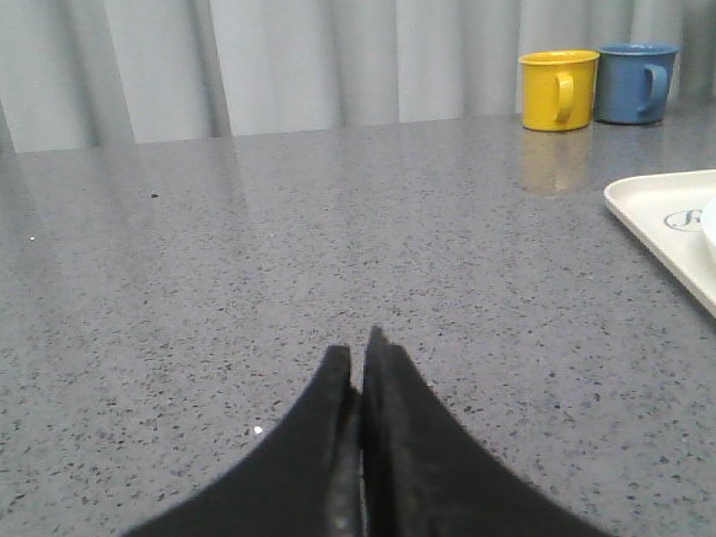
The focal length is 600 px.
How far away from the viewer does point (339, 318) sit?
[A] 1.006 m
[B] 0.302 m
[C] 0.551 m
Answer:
B
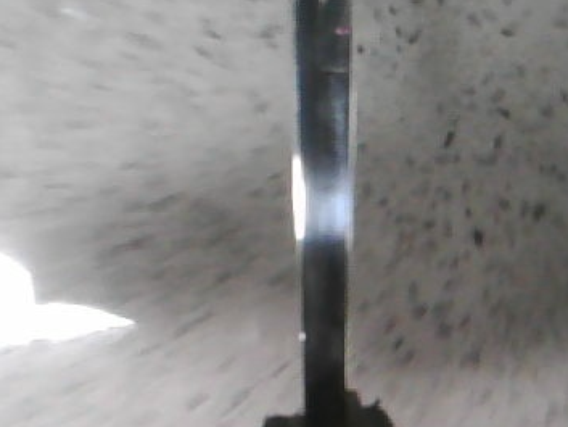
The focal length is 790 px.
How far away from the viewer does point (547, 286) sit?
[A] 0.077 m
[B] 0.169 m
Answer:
B
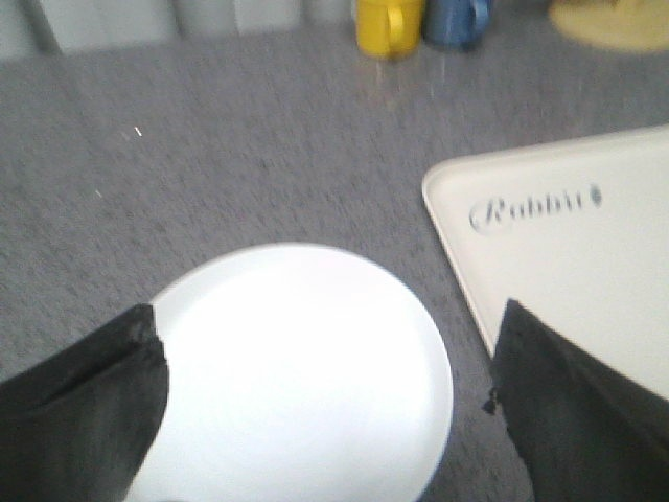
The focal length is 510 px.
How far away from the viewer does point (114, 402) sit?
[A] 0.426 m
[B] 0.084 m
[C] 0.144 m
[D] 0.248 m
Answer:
B
